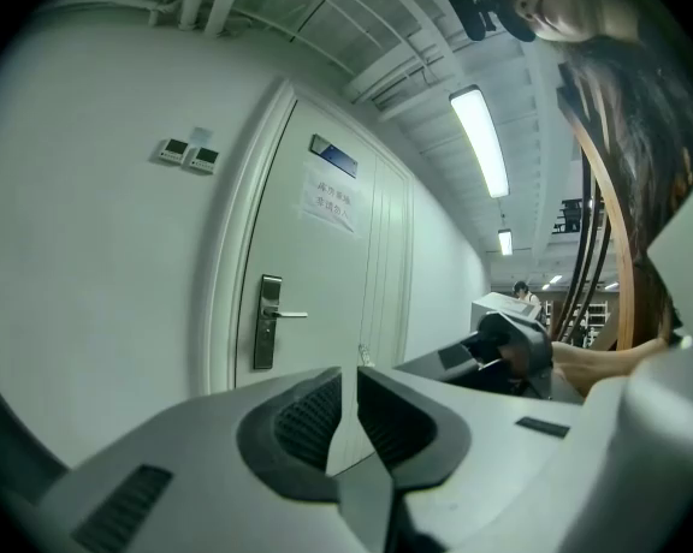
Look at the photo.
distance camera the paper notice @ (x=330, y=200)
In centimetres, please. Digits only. 79.7
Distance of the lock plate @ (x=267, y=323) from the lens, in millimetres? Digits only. 595
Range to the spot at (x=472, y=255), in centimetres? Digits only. 279.1
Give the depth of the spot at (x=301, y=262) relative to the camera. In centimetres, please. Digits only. 70.2
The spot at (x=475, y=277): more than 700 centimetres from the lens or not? Nope
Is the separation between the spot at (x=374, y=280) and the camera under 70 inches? Yep
